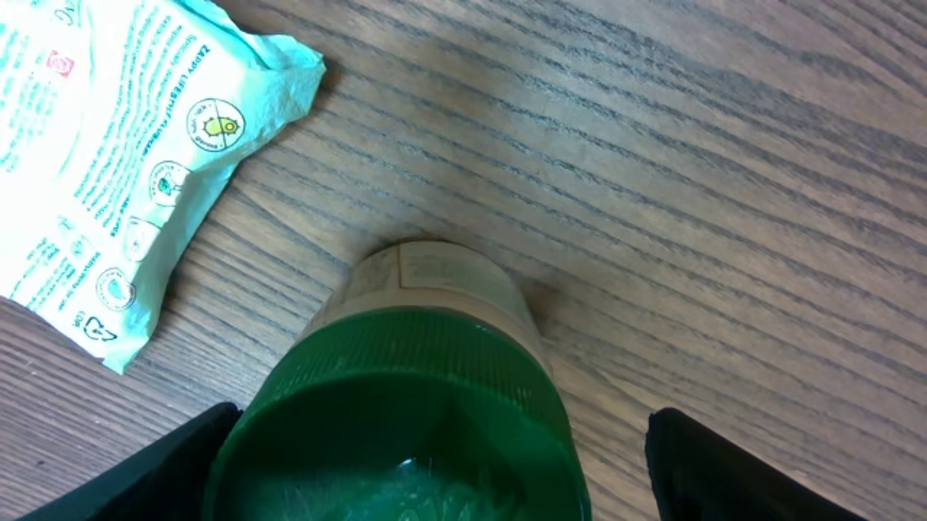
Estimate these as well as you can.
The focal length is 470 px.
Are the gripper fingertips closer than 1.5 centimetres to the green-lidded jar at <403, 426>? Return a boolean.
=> False
